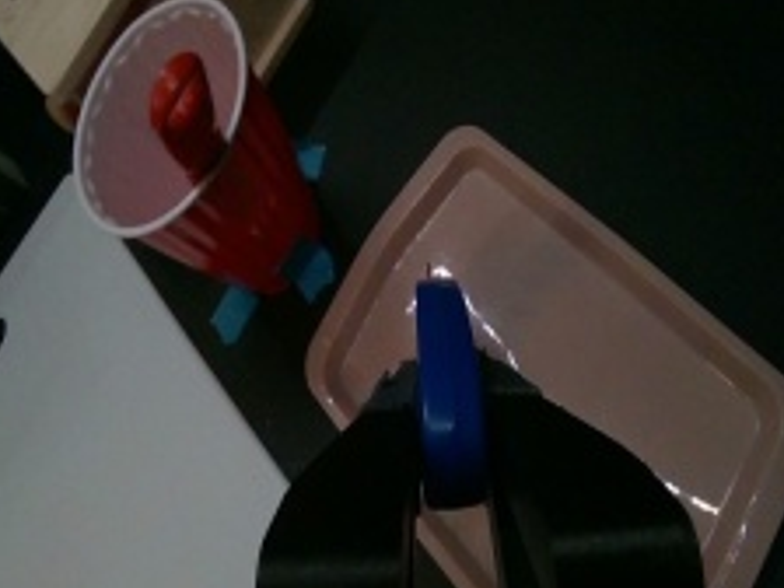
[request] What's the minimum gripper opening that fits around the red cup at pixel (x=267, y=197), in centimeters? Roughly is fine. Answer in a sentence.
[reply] Width-wise, the red cup at pixel (x=267, y=197) comes in at 10cm.
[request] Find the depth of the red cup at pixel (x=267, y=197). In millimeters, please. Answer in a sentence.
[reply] Measured from the camera, the red cup at pixel (x=267, y=197) is 281mm away.
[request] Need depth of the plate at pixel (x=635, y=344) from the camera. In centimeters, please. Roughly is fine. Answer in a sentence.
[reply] The distance from the camera to the plate at pixel (x=635, y=344) is 26cm.
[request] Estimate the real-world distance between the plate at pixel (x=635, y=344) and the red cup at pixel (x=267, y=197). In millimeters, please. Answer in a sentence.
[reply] A string stretched from the plate at pixel (x=635, y=344) to the red cup at pixel (x=267, y=197) would measure 189mm.
